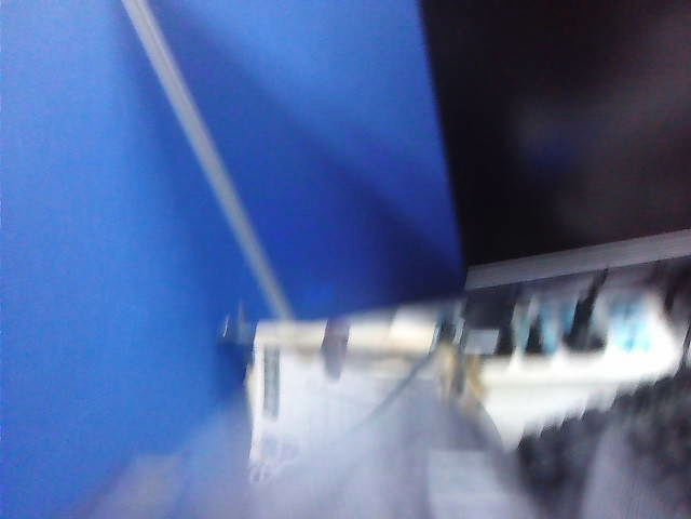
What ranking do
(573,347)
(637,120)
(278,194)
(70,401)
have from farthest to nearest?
1. (278,194)
2. (573,347)
3. (637,120)
4. (70,401)

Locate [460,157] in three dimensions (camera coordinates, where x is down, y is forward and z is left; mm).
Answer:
(-76, 359, -77)

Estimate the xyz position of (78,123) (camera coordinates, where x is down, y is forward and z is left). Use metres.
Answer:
(-0.092, 0.332, 0.186)

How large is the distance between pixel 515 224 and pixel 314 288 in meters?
0.301

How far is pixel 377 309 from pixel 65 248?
1.317ft

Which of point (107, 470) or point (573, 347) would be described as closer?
point (107, 470)

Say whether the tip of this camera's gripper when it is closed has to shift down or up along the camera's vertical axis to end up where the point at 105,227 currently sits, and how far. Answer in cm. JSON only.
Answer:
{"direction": "up", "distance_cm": 6.1}

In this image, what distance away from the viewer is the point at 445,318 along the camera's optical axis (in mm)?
389

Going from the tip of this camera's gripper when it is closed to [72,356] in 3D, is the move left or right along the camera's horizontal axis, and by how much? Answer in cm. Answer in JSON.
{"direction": "left", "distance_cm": 15.6}

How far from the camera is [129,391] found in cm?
33.4

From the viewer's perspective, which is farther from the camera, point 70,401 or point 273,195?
point 273,195

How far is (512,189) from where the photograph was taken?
14.56 inches

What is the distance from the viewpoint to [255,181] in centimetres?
53.3

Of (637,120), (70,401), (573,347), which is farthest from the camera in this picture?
(573,347)

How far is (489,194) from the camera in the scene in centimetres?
37.4

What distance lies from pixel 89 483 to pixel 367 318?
0.404 metres

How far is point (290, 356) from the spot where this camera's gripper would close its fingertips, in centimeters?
33.8

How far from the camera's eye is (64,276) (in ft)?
0.965

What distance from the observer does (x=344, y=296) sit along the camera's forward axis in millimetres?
628

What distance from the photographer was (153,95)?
0.437 meters

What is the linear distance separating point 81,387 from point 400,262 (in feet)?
1.230

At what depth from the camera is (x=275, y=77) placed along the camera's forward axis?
466 millimetres

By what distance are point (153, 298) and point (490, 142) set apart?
0.279 m

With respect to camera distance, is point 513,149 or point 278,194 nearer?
point 513,149

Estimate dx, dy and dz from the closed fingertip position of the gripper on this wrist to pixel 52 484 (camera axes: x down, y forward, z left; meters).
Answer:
(0.080, 0.164, 0.151)

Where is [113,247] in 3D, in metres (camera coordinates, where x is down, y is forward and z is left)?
(-0.010, 0.345, 0.169)

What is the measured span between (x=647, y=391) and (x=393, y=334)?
0.219m
